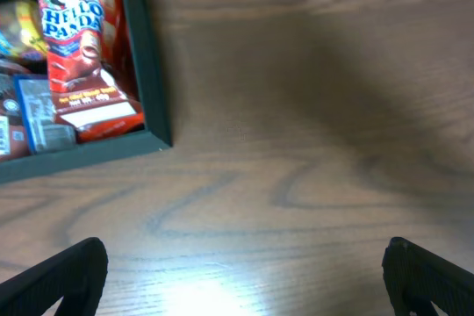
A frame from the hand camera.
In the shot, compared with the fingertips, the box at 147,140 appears higher.
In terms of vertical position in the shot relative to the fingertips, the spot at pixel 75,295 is further down.
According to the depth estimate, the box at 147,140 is 26 centimetres from the camera.
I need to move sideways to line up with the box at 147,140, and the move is 9 centimetres left.
